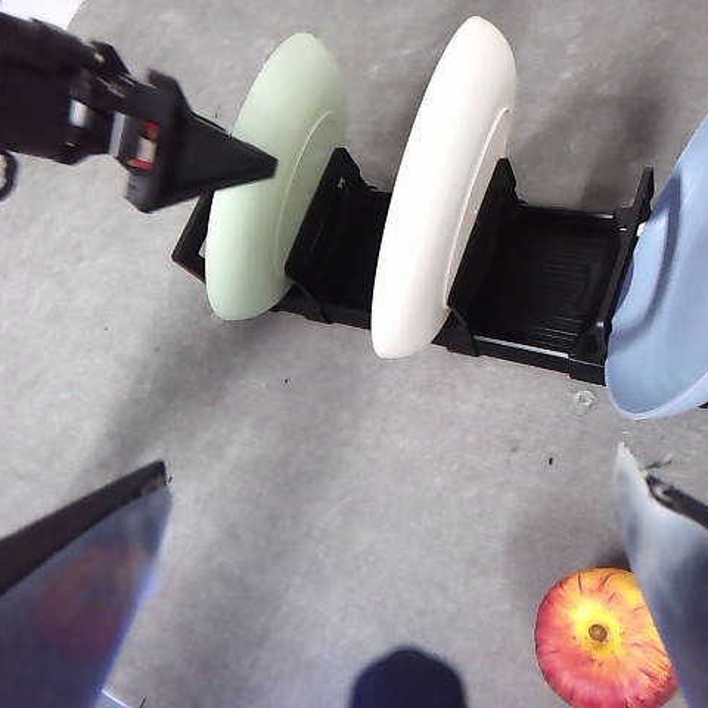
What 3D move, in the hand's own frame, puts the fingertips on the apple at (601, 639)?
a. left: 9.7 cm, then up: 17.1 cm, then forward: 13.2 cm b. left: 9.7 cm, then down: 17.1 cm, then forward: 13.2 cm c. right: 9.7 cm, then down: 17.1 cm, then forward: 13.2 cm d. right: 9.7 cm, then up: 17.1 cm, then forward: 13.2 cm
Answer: c
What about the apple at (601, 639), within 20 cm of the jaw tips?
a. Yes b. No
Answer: b
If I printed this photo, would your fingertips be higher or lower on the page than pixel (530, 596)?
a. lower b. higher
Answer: b
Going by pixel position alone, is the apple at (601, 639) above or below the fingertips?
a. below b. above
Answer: a
